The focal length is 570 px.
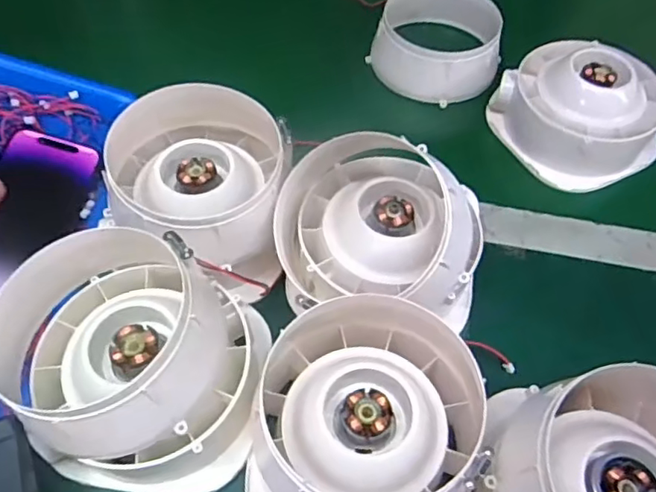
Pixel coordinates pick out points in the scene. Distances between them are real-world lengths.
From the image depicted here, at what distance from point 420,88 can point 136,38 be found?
2.237 feet

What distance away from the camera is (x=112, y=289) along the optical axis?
0.366m

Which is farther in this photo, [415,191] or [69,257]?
[415,191]

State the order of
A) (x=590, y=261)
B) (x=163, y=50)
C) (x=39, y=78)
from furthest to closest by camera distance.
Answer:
(x=163, y=50) > (x=39, y=78) > (x=590, y=261)

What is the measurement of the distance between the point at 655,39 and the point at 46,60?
0.891m

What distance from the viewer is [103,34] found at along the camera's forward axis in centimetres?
98.3

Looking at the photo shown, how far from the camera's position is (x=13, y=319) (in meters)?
0.327

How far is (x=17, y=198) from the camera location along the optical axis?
52.1cm

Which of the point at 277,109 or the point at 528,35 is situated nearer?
the point at 528,35

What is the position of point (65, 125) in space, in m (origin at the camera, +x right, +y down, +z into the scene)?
(-0.223, -0.102, 0.490)

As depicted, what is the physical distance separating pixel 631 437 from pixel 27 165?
0.523 meters

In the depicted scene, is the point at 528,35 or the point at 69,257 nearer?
the point at 69,257

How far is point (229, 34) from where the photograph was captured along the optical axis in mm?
1114

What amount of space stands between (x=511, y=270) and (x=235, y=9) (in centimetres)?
83.9

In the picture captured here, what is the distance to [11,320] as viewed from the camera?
326mm

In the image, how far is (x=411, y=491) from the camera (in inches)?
11.88

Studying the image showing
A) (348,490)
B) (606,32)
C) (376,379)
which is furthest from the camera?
(606,32)

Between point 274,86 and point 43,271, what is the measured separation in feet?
2.961

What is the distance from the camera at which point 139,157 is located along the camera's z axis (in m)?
0.436

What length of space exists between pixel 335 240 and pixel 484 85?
0.266 meters

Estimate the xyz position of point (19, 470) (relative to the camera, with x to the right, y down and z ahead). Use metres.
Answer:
(-0.164, 0.119, 0.296)

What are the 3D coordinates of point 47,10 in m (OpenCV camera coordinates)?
(-0.432, -0.362, 0.894)

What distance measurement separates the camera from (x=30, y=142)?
45.6 centimetres
